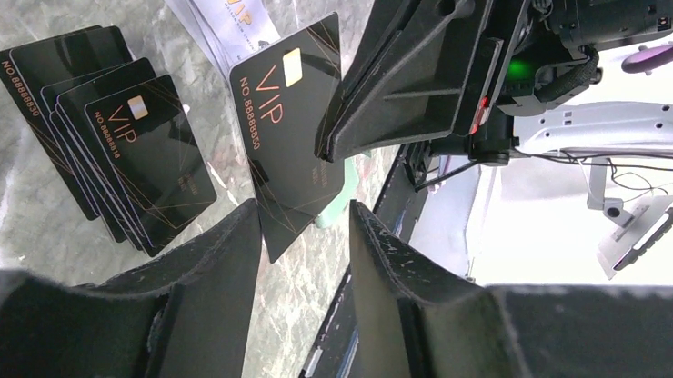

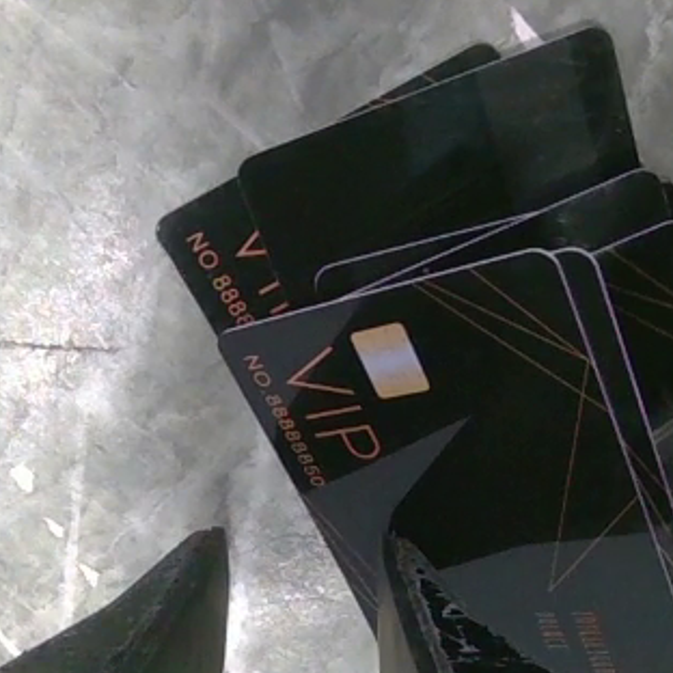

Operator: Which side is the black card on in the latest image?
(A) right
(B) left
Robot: A
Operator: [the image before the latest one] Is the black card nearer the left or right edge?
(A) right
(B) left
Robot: B
